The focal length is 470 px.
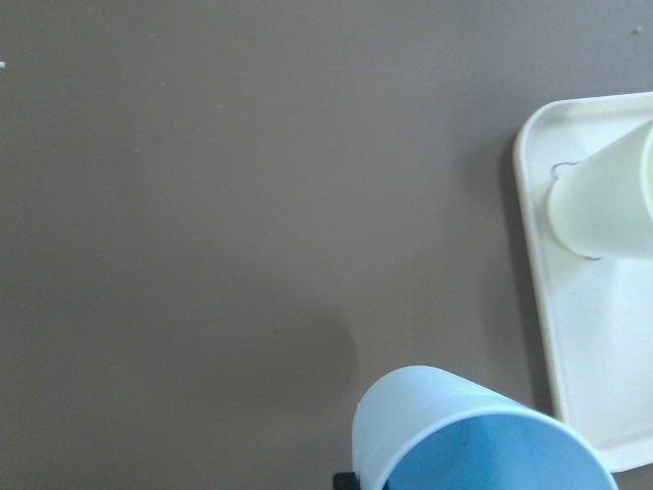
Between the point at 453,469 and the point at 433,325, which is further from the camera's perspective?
the point at 433,325

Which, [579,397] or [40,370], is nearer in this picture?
[40,370]

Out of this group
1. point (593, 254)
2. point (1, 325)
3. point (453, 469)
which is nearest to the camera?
point (453, 469)

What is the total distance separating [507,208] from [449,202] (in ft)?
0.125

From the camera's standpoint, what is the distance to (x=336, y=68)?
27.9cm

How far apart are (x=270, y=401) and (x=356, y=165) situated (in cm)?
14.0

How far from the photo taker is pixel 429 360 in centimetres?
27.2

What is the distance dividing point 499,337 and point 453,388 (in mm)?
126

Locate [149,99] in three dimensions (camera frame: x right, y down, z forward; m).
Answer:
(-0.097, -0.081, 0.258)

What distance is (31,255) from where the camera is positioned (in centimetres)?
24.0

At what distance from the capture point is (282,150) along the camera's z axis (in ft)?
0.881

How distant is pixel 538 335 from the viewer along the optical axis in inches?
11.26

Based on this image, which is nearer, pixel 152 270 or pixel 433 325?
pixel 152 270

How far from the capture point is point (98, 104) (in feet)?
0.830

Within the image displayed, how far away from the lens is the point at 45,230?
242mm

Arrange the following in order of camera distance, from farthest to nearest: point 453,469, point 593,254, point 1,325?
point 593,254 → point 1,325 → point 453,469

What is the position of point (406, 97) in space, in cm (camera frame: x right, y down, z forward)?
(4.8, -9.0, 28.5)

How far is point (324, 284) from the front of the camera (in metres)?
0.266

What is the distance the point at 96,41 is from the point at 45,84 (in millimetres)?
35

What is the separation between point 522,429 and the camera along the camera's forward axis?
190mm

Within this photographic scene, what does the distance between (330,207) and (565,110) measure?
16.2cm

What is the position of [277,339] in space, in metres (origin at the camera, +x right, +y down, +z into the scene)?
(-0.027, 0.050, 0.258)

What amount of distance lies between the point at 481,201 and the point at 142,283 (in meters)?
0.199
